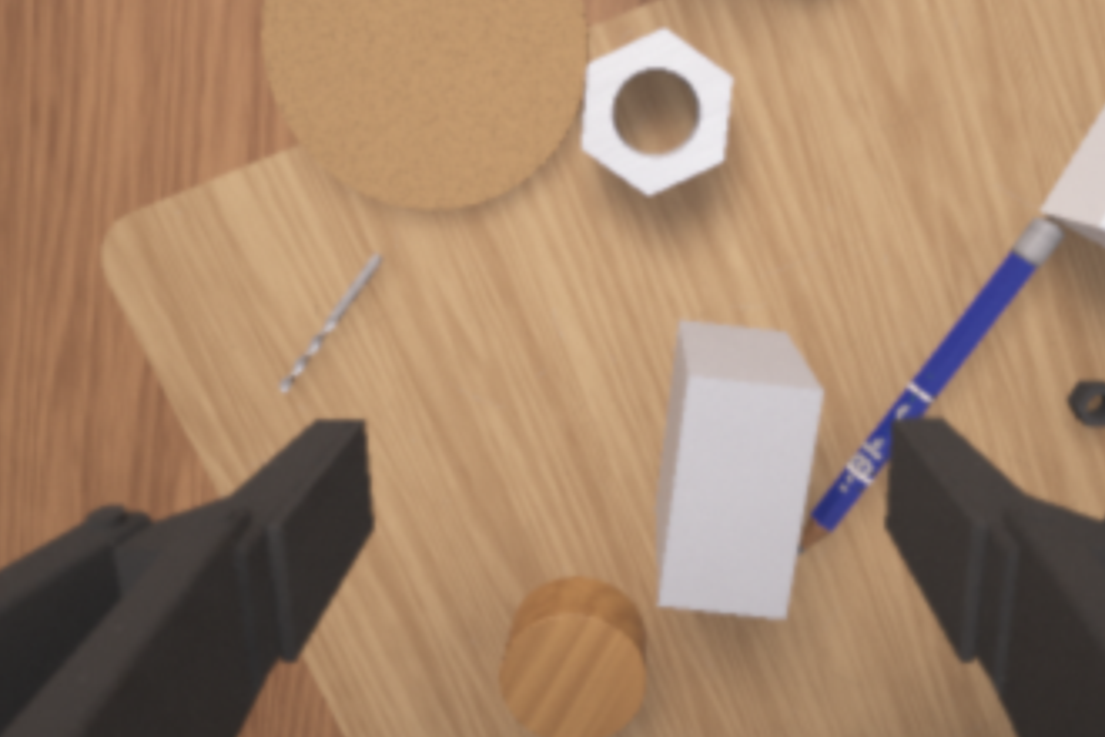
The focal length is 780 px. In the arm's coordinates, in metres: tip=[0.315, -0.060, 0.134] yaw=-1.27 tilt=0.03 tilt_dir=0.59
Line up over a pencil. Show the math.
Pencil: pixel (935, 373)
Spot straight below the gripper: (634, 326)
Offset right in the picture: about 0.091 m
Offset up in the picture: about -0.011 m
Picture right, in the arm's axes = (cos(yaw), sin(yaw)) = (cos(-1.27), sin(-1.27)) = (0.296, -0.955)
Picture up, in the arm's axes = (-sin(yaw), cos(yaw)) = (0.955, 0.296)
Move = offset right * picture right + offset up * picture up = 0.091 * (0.296, -0.955) + (-0.011) * (0.955, 0.296) = (0.016, -0.090) m
New position = tip + move = (0.315, -0.060) + (0.016, -0.090) = (0.331, -0.150) m
Length of the move = sqrt(0.016^2 + (-0.090)^2) = 0.091 m
Lined up before the move (within 0.02 m)? 0.091 >= 0.02, so no
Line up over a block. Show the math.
Block: pixel (734, 470)
Spot straight below the gripper: (634, 326)
Offset right in the picture: about 0.025 m
Offset up in the picture: about -0.023 m
Picture right, in the arm's axes = (cos(yaw), sin(yaw)) = (cos(-1.27), sin(-1.27)) = (0.296, -0.955)
Picture up, in the arm's axes = (-sin(yaw), cos(yaw)) = (0.955, 0.296)
Move = offset right * picture right + offset up * picture up = 0.025 * (0.296, -0.955) + (-0.023) * (0.955, 0.296) = (-0.015, -0.031) m
New position = tip + move = (0.315, -0.060) + (-0.015, -0.031) = (0.300, -0.091) m
Length of the move = sqrt((-0.015)^2 + (-0.031)^2) = 0.034 m
Lined up before the move (within 0.02 m)? 0.034 >= 0.02, so no
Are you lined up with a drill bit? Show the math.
Drill bit: pixel (333, 319)
Spot straight below the gripper: (634, 326)
Offset right in the picture: about -0.093 m
Offset up in the picture: about 0.003 m
Picture right, in the arm's axes = (cos(yaw), sin(yaw)) = (cos(-1.27), sin(-1.27)) = (0.296, -0.955)
Picture up, in the arm's axes = (-sin(yaw), cos(yaw)) = (0.955, 0.296)
Move = offset right * picture right + offset up * picture up = -0.093 * (0.296, -0.955) + 0.003 * (0.955, 0.296) = (-0.025, 0.090) m
New position = tip + move = (0.315, -0.060) + (-0.025, 0.090) = (0.290, 0.030) m
Length of the move = sqrt((-0.025)^2 + 0.090^2) = 0.093 m
Lined up (within 0.02 m)? 0.093 >= 0.02, so no
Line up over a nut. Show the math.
Nut: pixel (708, 95)
Spot straight below the gripper: (634, 326)
Offset right in the picture: about 0.020 m
Offset up in the picture: about 0.070 m
Picture right, in the arm's axes = (cos(yaw), sin(yaw)) = (cos(-1.27), sin(-1.27)) = (0.296, -0.955)
Picture up, in the arm's axes = (-sin(yaw), cos(yaw)) = (0.955, 0.296)
Move = offset right * picture right + offset up * picture up = 0.020 * (0.296, -0.955) + 0.070 * (0.955, 0.296) = (0.073, 0.002) m
New position = tip + move = (0.315, -0.060) + (0.073, 0.002) = (0.388, -0.058) m
Length of the move = sqrt(0.073^2 + 0.002^2) = 0.073 m
Lined up before the move (within 0.02 m)? 0.073 >= 0.02, so no
